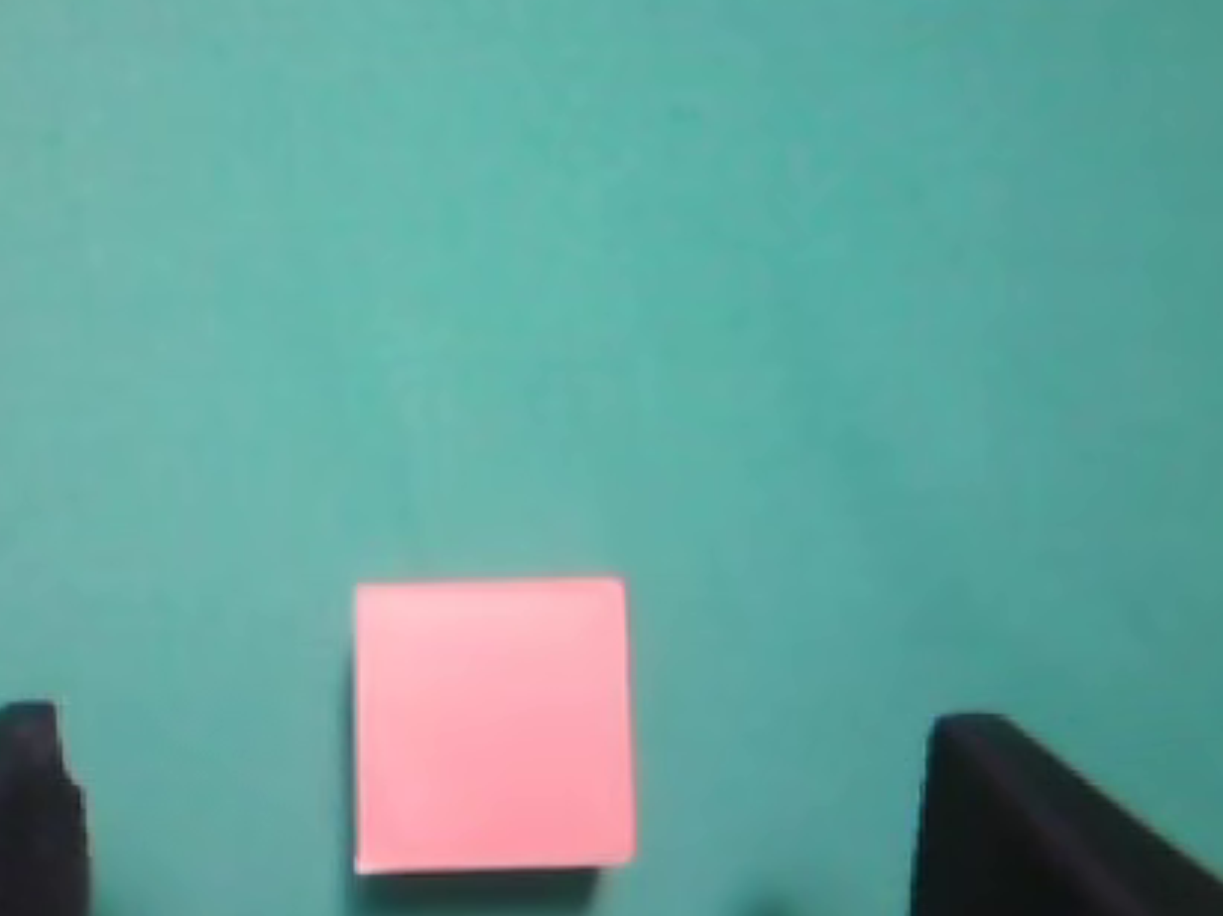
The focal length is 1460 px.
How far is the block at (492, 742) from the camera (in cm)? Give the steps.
Physical size ≈ 3.0 cm
Opposite edges: (487, 584), (496, 869)
Size in pixels = √((496 - 487)² + (869 - 584)²) = 285 px
Depth = focal length · physical size / size in pixels = 1460 · 3.0 / 285 = 15.4 cm
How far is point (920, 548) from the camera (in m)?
0.187
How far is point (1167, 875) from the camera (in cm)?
9.0
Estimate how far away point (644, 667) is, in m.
0.185
